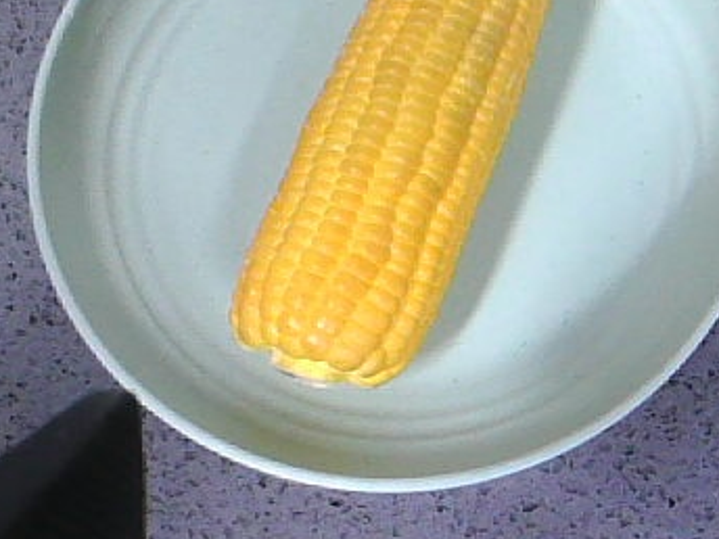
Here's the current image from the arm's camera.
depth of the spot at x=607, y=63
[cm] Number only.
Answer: 29.2
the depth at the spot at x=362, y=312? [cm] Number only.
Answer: 24.0
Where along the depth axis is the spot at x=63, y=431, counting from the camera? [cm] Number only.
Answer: 10.8
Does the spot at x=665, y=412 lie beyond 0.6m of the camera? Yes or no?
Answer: No.
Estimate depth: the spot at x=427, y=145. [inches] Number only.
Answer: 9.7
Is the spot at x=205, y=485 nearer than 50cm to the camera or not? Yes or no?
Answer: Yes.
